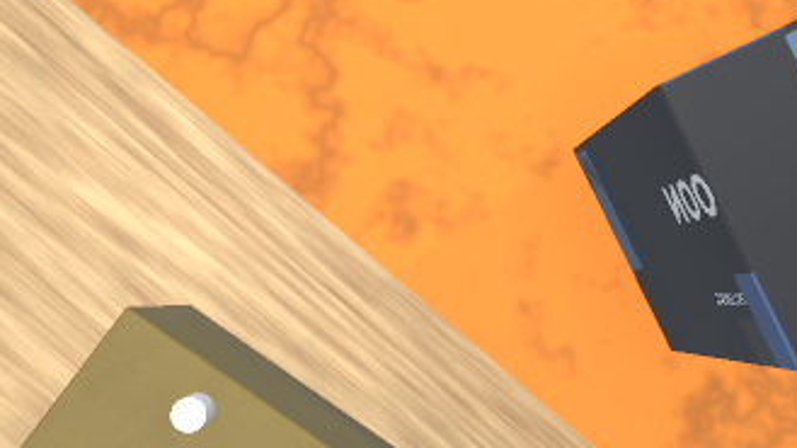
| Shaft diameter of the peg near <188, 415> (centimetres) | 0.9 |
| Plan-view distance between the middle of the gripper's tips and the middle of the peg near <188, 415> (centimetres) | 4.9 |
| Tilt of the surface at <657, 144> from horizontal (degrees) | 90 |
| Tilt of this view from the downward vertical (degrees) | 6 |
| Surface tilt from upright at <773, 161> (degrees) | 90 |
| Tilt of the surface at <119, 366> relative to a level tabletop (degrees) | 0 |
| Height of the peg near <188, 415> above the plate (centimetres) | 1.1 |
